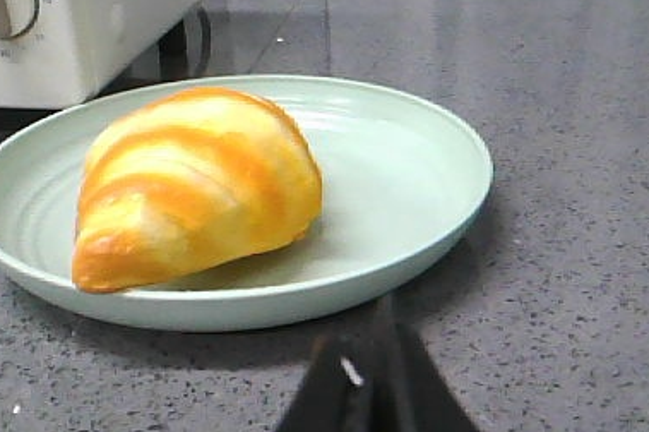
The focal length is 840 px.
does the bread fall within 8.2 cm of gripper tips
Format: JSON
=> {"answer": false}
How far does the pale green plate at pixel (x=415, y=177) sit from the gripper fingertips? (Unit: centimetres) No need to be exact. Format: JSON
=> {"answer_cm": 25}
